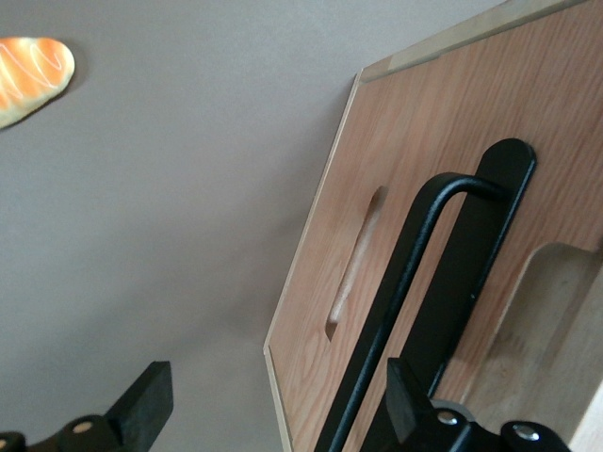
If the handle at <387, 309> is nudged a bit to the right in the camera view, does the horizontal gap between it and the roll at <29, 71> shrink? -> no
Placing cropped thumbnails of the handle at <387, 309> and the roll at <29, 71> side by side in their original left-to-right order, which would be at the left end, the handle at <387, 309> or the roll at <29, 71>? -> the roll
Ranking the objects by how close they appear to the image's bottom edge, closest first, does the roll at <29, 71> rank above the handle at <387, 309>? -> no
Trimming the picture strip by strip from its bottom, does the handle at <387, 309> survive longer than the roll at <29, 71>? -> no
